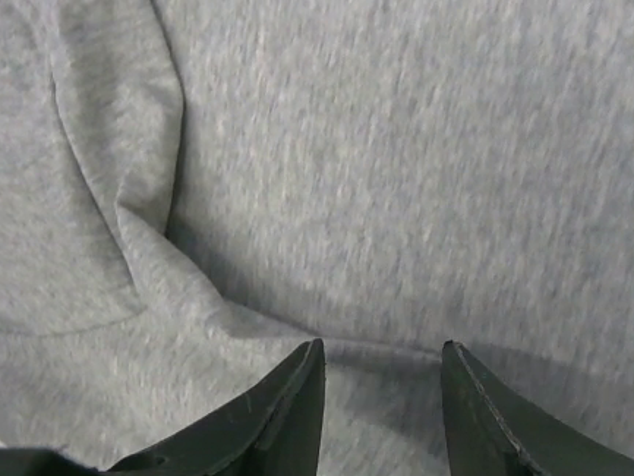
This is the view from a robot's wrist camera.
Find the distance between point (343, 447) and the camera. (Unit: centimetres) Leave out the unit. 16.9
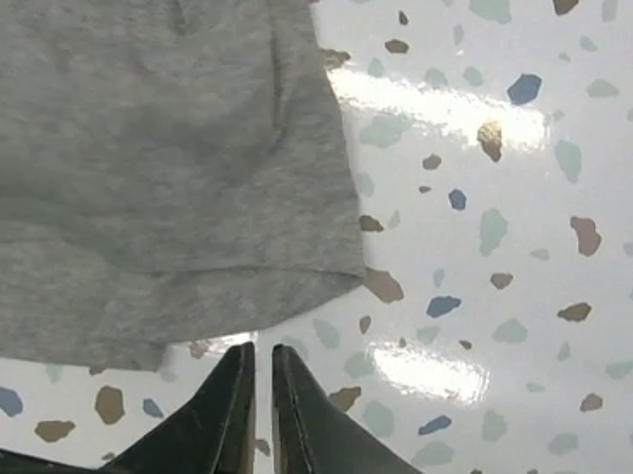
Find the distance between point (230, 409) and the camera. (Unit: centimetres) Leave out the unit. 10.1
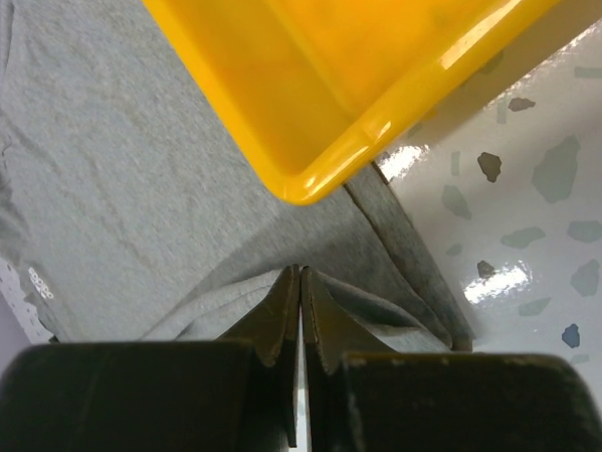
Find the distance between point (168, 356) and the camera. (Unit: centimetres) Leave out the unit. 3.3
